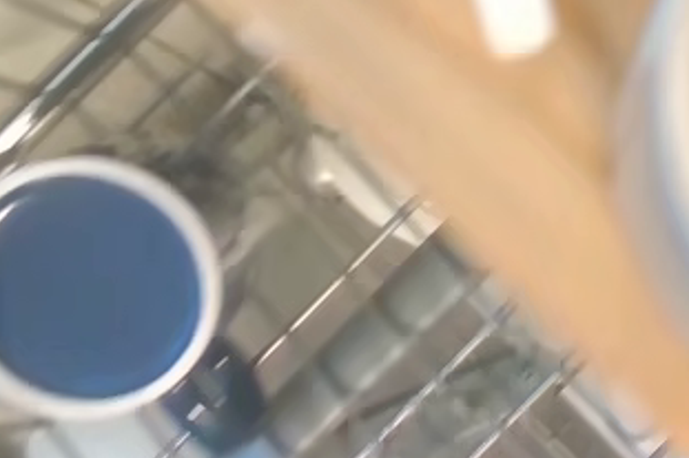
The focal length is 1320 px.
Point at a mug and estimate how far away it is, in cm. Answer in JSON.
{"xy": [78, 271], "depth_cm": 42.5}
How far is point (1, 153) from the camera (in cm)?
52.1
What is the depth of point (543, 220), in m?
0.22
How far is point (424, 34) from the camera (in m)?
0.23
